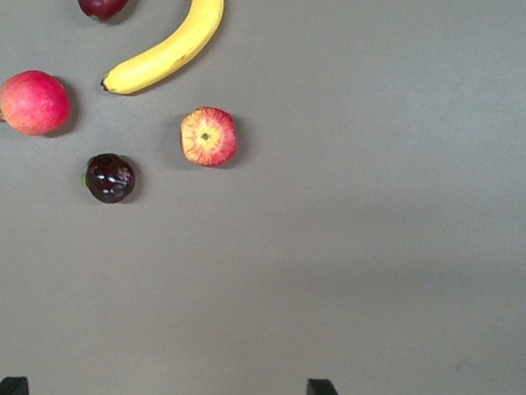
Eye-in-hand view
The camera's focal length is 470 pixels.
The small dark round fruit at pixel (111, 176) is approximately 2.4 inches in width.
The small streaked red apple at pixel (208, 131) is approximately 2.5 inches in width.
The camera depth at the small dark round fruit at pixel (111, 176) is 22.0 inches.
